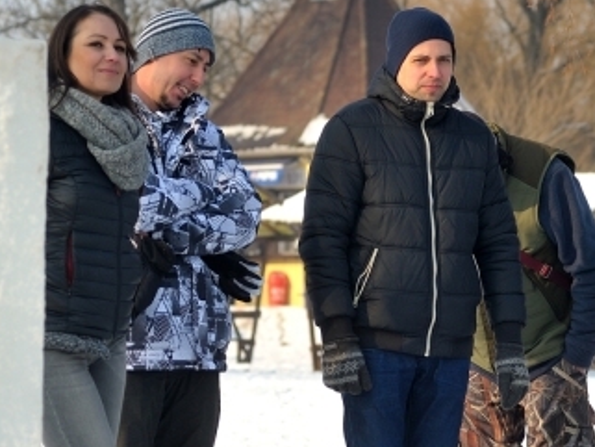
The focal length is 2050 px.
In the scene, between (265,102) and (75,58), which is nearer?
(75,58)

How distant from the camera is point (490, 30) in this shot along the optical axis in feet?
142

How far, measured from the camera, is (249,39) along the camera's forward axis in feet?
143

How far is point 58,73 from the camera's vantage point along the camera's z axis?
226 inches

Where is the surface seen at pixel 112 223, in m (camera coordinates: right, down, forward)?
(-0.50, 0.00, 5.61)

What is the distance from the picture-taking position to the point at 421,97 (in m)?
6.20

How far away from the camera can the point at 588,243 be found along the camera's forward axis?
7.00 meters

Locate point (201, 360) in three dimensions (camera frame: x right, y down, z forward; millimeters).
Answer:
(-287, 410, 6146)

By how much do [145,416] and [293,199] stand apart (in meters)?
19.2

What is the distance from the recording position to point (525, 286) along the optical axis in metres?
7.10

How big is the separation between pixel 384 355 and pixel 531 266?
118 centimetres

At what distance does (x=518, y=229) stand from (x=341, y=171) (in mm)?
1171

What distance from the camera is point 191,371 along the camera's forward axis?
6.18 meters

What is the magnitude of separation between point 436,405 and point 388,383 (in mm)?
182

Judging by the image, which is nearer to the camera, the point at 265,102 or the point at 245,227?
the point at 245,227

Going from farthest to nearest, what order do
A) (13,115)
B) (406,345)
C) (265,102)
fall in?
(265,102) → (406,345) → (13,115)

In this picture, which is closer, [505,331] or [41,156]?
[41,156]

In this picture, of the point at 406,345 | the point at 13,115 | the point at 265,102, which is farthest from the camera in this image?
the point at 265,102

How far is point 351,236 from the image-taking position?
6.17 m

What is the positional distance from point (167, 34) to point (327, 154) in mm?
618

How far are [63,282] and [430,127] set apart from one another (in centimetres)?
134

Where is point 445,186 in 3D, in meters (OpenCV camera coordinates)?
(0.44, -0.11, 6.15)

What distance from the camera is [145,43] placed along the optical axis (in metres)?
6.37
